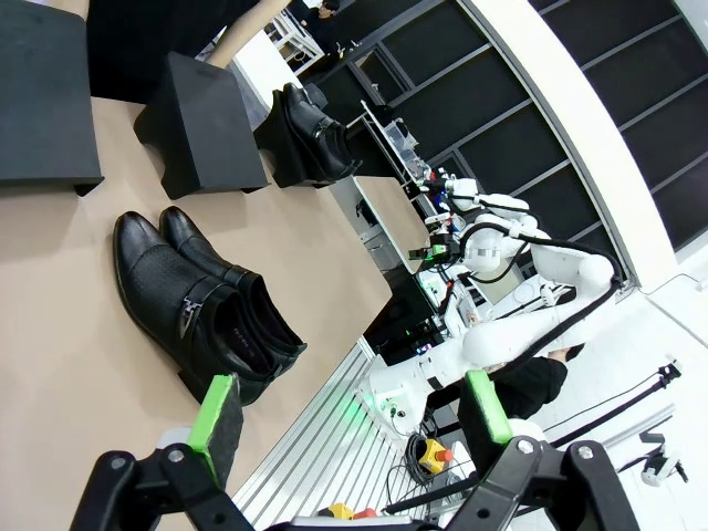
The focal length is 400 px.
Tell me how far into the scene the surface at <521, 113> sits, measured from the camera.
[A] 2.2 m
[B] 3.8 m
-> B
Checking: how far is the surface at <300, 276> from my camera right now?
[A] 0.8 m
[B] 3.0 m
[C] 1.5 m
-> A
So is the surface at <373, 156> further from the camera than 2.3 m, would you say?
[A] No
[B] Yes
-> B
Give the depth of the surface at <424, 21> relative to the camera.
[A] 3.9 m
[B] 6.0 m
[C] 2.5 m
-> A
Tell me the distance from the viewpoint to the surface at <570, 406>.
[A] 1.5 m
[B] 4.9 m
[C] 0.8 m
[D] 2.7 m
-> D
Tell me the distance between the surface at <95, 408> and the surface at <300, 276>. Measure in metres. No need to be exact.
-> 0.5 m
